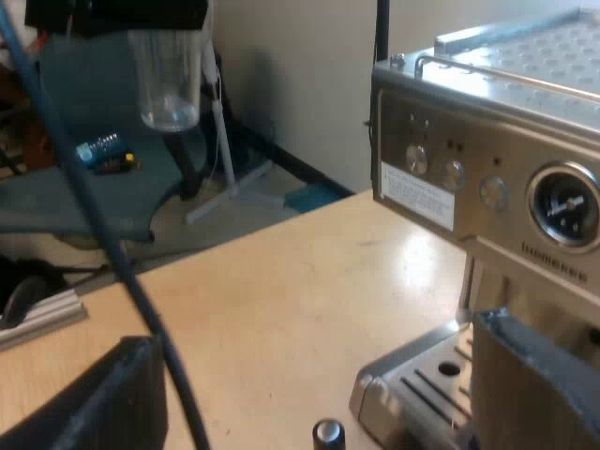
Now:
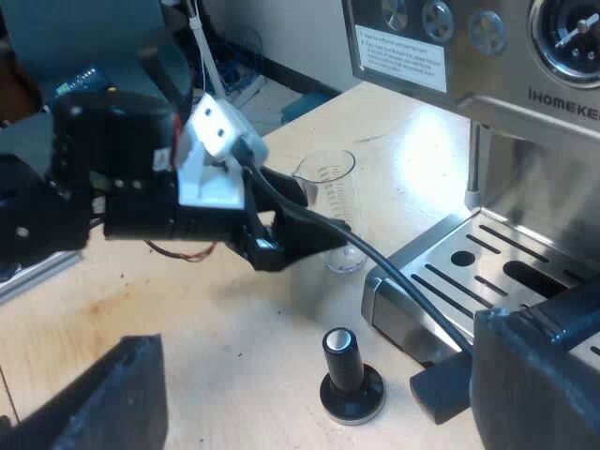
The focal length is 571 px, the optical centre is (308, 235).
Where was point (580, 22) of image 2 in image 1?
[569, 201]
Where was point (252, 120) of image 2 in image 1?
[256, 201]
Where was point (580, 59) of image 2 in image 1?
[566, 228]
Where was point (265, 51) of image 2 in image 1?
[277, 139]
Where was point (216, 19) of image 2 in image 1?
[235, 105]
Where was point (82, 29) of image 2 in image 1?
[112, 97]
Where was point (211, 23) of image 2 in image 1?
[229, 107]
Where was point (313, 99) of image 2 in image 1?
[316, 191]
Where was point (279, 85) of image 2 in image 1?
[286, 172]
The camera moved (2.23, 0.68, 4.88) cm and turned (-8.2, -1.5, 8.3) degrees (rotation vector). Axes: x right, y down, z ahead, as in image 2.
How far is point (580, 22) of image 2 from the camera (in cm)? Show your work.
Match in image 1: (569, 201)
Lens distortion: small
Corrected for the turn = (569, 201) rotated by (8.2, 1.5, -8.3) degrees = (580, 77)
Disparity in y = 77 − 22 = 55 px
Pixels from centre = 77 − 235 = -158 px
Depth = (focal length × move down − pixels from centre × move ahead) ÷ disparity = (571 × 0.68 − (-158) × 4.88) ÷ 55 = (388.28 − (-771.04)) ÷ 55 = 1159.32 ÷ 55 = 21.1 cm
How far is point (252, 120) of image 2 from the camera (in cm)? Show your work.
Match in image 1: (256, 201)
Lens distortion: small
Corrected for the turn = (256, 201) rotated by (8.2, 1.5, -8.3) degrees = (260, 125)
Disparity in x = 260 − 252 = 8 px, too small to triangulate
Estimated depth ≈ 237.6 cm
